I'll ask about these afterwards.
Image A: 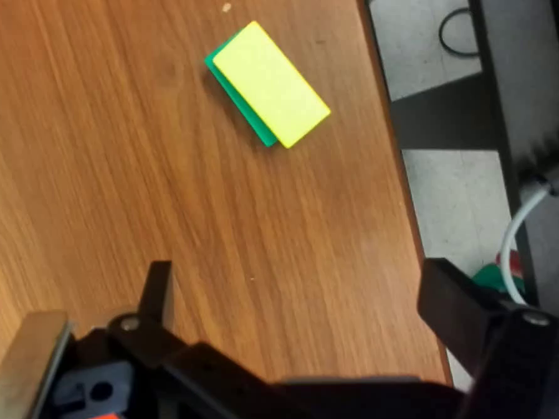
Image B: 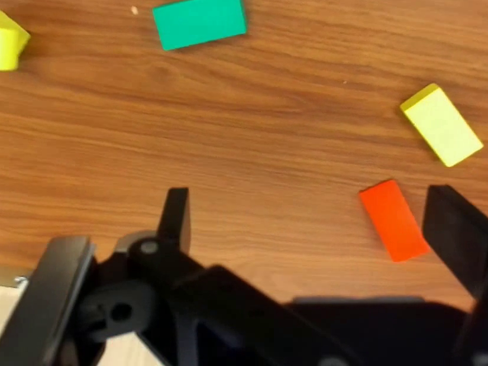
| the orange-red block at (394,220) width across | 3.3 cm |
